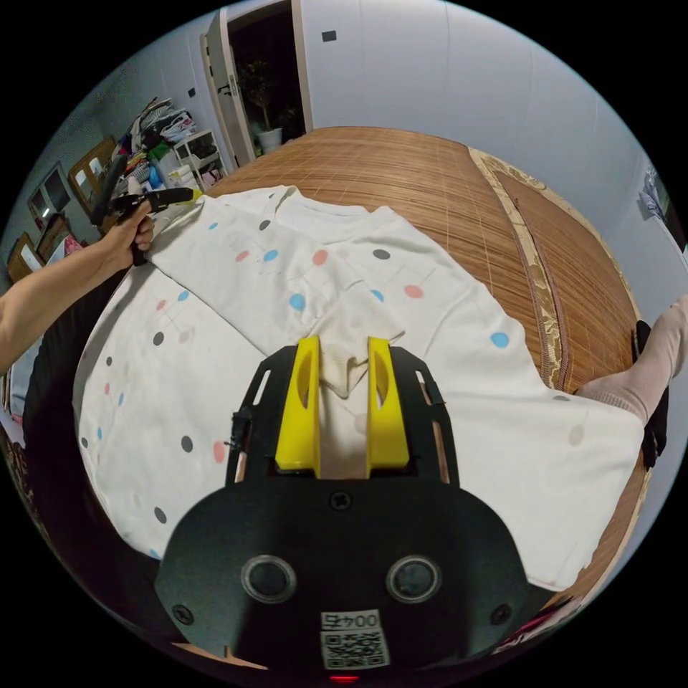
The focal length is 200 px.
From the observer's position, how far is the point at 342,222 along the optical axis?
332 millimetres

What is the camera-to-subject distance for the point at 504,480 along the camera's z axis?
13.9 centimetres

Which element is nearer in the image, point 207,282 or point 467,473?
point 467,473

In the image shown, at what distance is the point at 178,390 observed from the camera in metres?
0.215

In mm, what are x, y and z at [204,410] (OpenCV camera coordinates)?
(-178, 77, 205)

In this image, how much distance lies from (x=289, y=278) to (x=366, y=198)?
300 mm

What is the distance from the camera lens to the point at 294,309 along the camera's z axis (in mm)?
246

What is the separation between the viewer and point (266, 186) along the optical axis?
44.1 centimetres

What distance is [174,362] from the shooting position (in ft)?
0.763

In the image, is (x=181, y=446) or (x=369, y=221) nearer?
(x=181, y=446)

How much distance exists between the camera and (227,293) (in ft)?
0.882

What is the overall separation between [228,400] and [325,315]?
0.511 ft

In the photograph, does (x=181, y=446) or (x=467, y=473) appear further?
(x=181, y=446)

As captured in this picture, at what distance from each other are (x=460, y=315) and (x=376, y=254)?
0.156 meters

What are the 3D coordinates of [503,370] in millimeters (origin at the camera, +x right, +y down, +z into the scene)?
(182, 26, 188)

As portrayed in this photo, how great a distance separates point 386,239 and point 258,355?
0.864 feet

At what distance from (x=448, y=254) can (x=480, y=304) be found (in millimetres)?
101

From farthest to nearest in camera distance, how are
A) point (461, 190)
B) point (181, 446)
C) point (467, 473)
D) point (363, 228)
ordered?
point (461, 190) > point (363, 228) > point (181, 446) > point (467, 473)

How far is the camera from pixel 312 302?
24.7cm

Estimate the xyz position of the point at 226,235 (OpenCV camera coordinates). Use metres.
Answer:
(-0.249, -0.233, 0.328)

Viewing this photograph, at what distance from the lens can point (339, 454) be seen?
18.4 cm

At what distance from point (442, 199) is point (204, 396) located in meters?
0.625

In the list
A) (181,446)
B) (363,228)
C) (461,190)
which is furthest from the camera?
(461,190)
